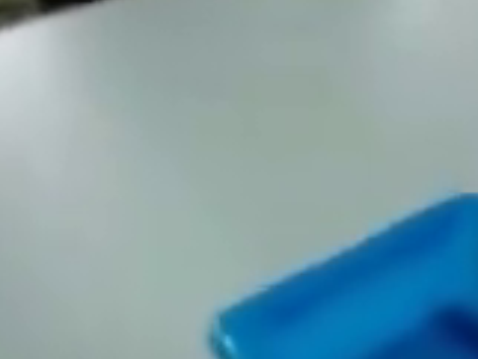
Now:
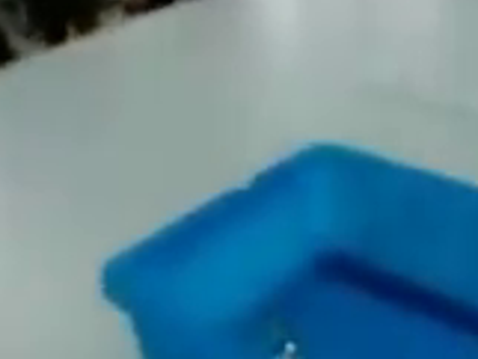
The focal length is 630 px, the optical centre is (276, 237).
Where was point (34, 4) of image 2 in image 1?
out of view
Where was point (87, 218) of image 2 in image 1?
[196, 202]
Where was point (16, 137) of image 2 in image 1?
[129, 84]
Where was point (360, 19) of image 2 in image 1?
out of view
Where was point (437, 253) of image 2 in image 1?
out of view
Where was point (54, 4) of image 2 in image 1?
out of view
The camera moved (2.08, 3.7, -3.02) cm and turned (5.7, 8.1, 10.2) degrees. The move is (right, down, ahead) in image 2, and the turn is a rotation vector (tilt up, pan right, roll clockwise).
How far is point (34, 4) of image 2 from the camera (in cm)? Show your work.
Match in image 1: out of view, so can't triangulate
Estimated depth: about 219.6 cm
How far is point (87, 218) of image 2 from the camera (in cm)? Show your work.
Match in image 1: (196, 202)
Lens distortion: too large to triangulate
Estimated depth: about 35.3 cm
